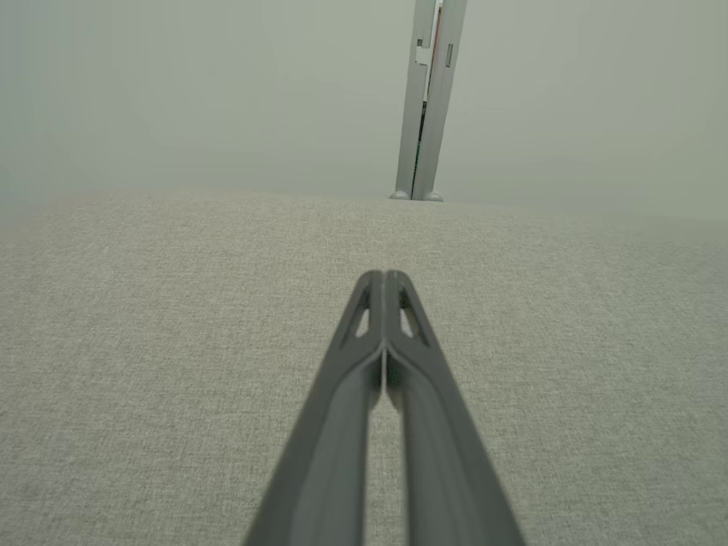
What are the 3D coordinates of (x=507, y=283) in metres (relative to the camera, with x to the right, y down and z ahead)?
(0.114, 0.008, 0.328)

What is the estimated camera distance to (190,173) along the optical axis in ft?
2.494

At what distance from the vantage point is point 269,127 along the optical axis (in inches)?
28.50

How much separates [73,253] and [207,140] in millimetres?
450

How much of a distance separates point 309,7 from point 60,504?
2.230ft

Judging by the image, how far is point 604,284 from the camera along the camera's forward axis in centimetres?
33.6

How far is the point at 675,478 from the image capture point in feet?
0.678

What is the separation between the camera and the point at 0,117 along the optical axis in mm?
680

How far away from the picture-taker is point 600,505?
0.195 metres

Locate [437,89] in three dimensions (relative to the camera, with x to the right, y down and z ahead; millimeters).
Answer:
(126, -317, 705)

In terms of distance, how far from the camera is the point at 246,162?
2.481ft

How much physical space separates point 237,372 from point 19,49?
2.394 ft

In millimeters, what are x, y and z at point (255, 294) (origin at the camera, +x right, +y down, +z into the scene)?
(-78, 15, 299)

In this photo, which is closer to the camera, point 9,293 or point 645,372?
point 645,372

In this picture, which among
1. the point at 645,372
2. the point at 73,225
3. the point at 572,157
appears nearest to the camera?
the point at 645,372

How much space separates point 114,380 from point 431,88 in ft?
2.155

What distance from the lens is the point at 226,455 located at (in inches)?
8.04

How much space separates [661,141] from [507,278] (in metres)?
0.693

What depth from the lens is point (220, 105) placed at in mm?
697

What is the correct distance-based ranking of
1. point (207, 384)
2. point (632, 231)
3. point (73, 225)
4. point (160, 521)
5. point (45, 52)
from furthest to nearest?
point (45, 52) → point (632, 231) → point (73, 225) → point (207, 384) → point (160, 521)

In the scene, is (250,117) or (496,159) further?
(496,159)

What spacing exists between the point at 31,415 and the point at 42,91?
2.243ft

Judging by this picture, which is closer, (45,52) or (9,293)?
(9,293)
